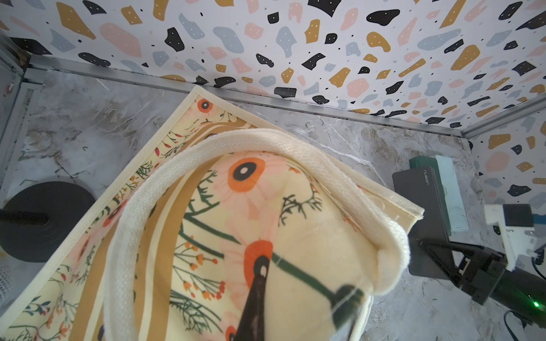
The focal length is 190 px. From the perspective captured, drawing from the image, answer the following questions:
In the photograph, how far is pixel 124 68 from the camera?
15.31 inches

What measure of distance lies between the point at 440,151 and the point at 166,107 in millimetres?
750

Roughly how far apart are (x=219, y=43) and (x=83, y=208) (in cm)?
34.3

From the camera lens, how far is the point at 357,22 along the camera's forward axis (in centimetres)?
31.9

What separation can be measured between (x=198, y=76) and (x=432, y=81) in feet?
1.75

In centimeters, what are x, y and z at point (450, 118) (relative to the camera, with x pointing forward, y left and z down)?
(58.1, -55.2, -17.1)

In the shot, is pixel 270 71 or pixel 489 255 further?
pixel 270 71

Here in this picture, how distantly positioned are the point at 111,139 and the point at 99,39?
0.16 m

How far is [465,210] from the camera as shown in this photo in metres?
0.55

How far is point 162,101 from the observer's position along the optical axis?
0.39m

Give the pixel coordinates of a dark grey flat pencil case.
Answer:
(424, 203)

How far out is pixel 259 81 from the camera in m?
0.43

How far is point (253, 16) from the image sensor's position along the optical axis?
306 mm

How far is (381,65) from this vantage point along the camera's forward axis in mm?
398

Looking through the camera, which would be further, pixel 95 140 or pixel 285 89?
pixel 285 89

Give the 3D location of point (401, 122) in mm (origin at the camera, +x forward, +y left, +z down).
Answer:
(577, -397, -157)

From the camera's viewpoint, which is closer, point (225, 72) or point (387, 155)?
point (225, 72)

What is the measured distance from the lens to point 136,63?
381 millimetres
